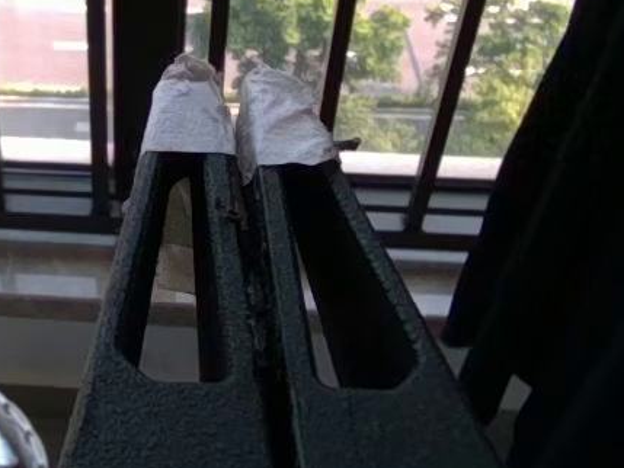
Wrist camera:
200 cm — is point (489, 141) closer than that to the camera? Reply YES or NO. YES
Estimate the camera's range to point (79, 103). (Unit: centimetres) Point (79, 103) appears at a camera distance of 109.0 cm.
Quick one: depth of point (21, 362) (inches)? From where the picture was taken, point (21, 362) is about 48.1 in away.
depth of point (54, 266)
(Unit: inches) In this image, the depth of point (54, 266) is roughly 45.1 in.
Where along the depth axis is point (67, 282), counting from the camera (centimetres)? The z-distance from the camera to point (67, 282) is 113.4 cm.
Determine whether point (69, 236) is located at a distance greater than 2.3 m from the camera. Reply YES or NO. NO
